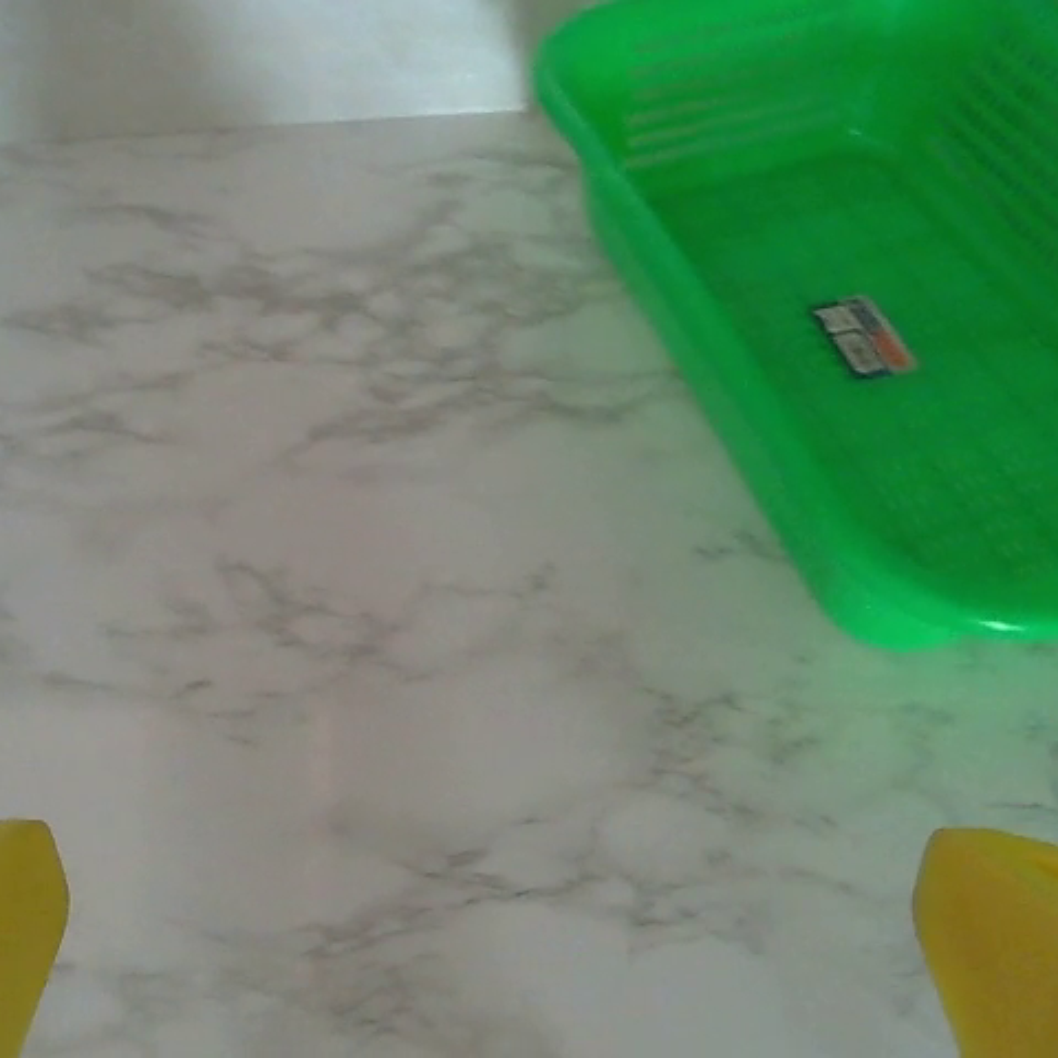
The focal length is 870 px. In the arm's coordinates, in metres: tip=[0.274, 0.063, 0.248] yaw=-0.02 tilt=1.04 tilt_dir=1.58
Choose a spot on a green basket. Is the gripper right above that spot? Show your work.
Green basket: pixel (882, 331)
Where the gripper would land: (526, 1050)
Gap right in the picture ≈ 0.187 m
Gap up in the picture ≈ 0.314 m
Picture right, in the arm's axes = (cos(yaw), sin(yaw)) = (cos(-0.02), sin(-0.02)) = (1.000, -0.020)
Picture up, in the arm's axes = (-sin(yaw), cos(yaw)) = (0.020, 1.000)
Move = gap right × picture right + gap up × picture up = 0.187 × (1.000, -0.020) + 0.314 × (0.020, 1.000) = (0.193, 0.310) m
New position = tip + move = (0.274, 0.063) + (0.193, 0.310) = (0.467, 0.373) m
Length of the move = √(0.193² + 0.310²) = 0.365 m
Lined up (within 0.02 m)? 0.365 ≥ 0.02, so no
